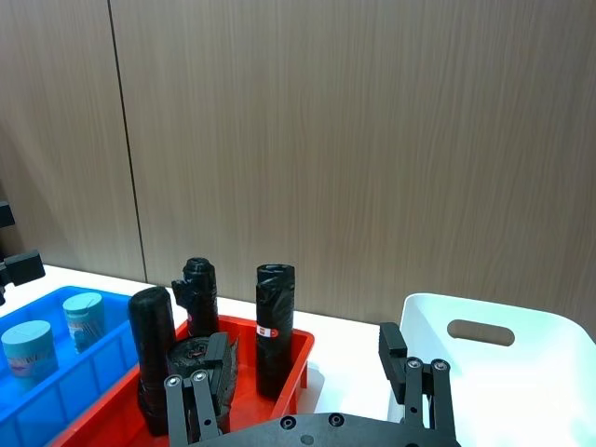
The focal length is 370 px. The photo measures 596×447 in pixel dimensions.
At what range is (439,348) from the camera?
0.484 metres

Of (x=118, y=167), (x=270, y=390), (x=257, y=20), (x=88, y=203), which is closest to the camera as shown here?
(x=270, y=390)

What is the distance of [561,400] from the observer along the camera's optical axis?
419 mm

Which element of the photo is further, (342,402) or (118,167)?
(118,167)

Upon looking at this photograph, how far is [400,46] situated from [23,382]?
63.4 centimetres

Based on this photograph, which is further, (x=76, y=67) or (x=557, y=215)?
(x=76, y=67)

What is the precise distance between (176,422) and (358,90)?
0.485 metres

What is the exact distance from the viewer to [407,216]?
545 millimetres

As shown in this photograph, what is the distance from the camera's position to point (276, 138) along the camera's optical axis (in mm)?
572

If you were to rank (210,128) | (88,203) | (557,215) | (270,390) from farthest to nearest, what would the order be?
(88,203) → (210,128) → (557,215) → (270,390)

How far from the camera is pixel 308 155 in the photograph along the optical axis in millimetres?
565

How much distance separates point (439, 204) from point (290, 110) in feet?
0.851

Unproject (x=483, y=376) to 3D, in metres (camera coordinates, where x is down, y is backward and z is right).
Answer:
(0.199, -0.472, 0.244)

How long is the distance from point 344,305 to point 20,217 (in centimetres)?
72.2

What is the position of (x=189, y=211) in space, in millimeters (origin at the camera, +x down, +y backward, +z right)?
(-22, -663, -193)

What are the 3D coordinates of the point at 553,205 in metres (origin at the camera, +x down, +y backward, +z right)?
(-0.025, -0.478, 0.339)

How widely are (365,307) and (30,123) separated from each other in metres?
0.722

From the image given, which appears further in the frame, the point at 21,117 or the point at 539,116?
the point at 21,117

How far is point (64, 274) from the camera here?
780mm

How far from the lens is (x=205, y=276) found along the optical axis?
17.50 inches

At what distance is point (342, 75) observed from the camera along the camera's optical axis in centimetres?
51.5

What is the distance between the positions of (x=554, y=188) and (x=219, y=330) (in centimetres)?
47.5

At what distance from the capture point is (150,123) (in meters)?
0.634
